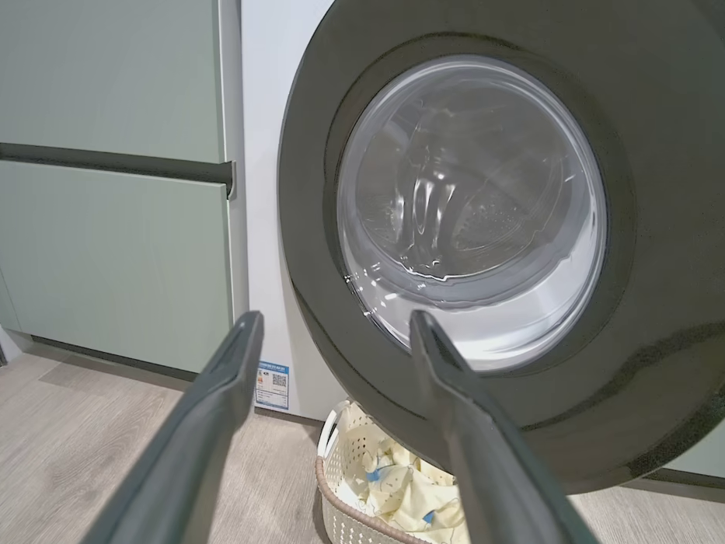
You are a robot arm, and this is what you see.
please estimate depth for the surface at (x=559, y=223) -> I'd say 48.3 centimeters.
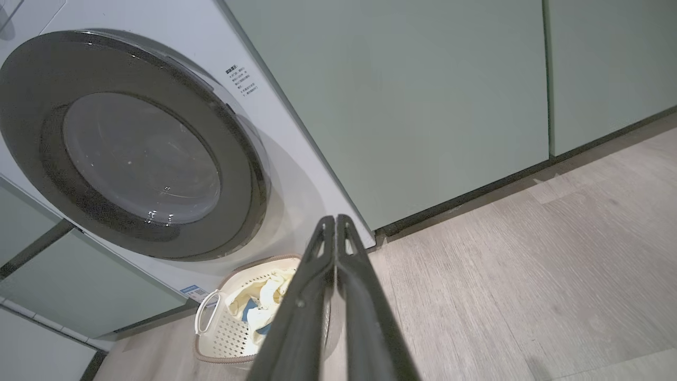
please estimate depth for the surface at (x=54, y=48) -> I'd say 33.6 centimeters.
